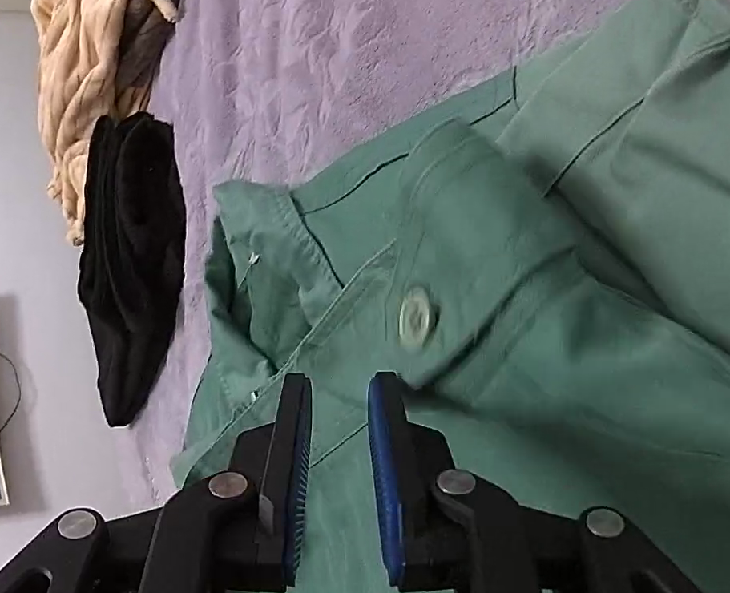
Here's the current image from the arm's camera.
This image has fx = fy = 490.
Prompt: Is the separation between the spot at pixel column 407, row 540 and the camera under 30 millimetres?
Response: No.

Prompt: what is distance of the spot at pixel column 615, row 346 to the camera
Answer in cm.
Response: 11.2 centimetres.

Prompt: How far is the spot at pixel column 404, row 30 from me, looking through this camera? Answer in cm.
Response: 18.4 centimetres.

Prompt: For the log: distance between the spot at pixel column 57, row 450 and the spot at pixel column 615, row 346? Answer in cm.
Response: 168.2 centimetres.

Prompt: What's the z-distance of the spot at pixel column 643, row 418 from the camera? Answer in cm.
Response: 11.1 centimetres.

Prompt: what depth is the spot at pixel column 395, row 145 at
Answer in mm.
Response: 183 millimetres.

